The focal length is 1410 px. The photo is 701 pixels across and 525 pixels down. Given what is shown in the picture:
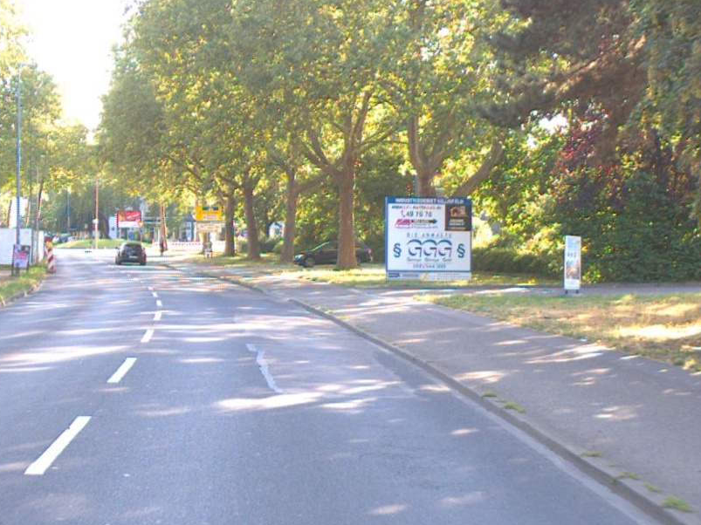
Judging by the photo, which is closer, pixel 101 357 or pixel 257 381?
pixel 257 381

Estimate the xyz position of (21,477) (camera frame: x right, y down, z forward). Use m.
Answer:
(-2.10, 1.31, 8.97)

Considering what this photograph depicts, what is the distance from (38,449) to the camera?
10237 millimetres

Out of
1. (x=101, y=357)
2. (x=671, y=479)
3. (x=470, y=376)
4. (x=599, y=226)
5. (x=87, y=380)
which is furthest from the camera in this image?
(x=599, y=226)

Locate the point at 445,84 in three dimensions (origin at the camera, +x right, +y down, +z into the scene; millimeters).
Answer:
(3009, -5376, 44503)

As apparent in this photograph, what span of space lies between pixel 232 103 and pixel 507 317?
122 feet

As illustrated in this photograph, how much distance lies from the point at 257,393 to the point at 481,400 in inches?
91.1

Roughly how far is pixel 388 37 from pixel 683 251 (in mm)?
11044

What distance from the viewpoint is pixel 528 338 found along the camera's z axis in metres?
22.7

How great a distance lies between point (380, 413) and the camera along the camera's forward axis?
13.1 m

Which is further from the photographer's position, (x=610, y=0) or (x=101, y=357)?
(x=610, y=0)

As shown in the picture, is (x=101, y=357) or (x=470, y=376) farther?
(x=101, y=357)

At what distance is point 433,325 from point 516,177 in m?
34.8

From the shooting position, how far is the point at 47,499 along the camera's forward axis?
8.17 meters

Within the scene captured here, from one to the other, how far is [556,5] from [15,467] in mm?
21749

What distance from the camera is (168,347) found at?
20.5 meters

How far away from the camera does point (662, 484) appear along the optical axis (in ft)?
29.7

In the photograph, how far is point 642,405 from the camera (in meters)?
13.5

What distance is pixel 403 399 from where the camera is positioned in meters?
14.4

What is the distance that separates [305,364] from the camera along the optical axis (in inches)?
701

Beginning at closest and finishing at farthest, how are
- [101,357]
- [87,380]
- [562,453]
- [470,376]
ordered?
[562,453]
[87,380]
[470,376]
[101,357]

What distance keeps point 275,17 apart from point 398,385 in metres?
34.4

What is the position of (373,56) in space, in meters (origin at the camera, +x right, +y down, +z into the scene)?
(0.72, -6.26, 44.69)
